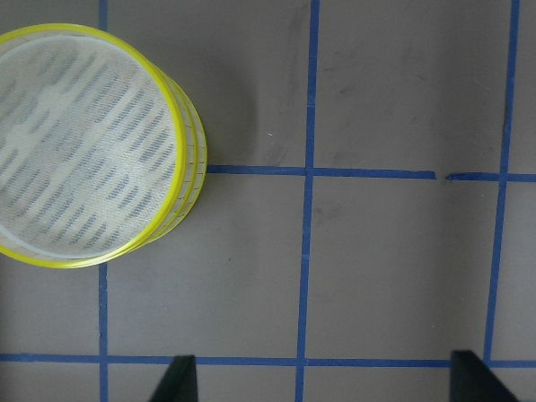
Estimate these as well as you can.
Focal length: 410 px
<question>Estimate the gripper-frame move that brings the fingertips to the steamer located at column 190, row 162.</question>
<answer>left by 108 millimetres, up by 80 millimetres, forward by 250 millimetres</answer>
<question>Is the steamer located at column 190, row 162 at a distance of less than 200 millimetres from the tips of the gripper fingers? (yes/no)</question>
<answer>no</answer>
